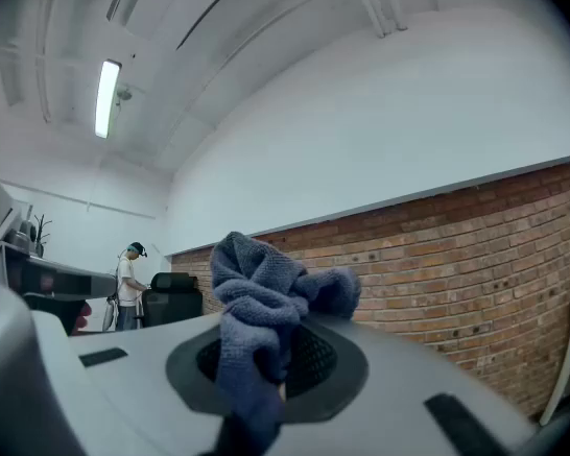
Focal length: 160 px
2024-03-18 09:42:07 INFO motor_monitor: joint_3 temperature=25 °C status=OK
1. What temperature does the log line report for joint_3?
The log line reports a temperature of 25 °C for joint_3.
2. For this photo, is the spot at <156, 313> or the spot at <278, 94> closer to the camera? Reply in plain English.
Checking the spot at <156, 313> against the spot at <278, 94>, the one with less depth is the spot at <156, 313>.
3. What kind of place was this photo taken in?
It was taken in an indoor room with white upper walls and a stretch of exposed brick.
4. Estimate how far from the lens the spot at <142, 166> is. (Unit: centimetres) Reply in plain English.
Measured from the camera, the spot at <142, 166> is 243 centimeters away.
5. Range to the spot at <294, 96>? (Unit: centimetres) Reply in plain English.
The spot at <294, 96> is at a depth of 108 centimeters.
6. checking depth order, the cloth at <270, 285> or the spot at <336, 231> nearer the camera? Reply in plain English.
Between the cloth at <270, 285> and the spot at <336, 231>, the one more in the foreground is the cloth at <270, 285>.
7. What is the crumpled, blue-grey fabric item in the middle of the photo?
A cloth or towel
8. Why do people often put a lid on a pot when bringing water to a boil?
A lid keeps heat and steam in, so the water boils faster.
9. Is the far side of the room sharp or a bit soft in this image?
A bit soft
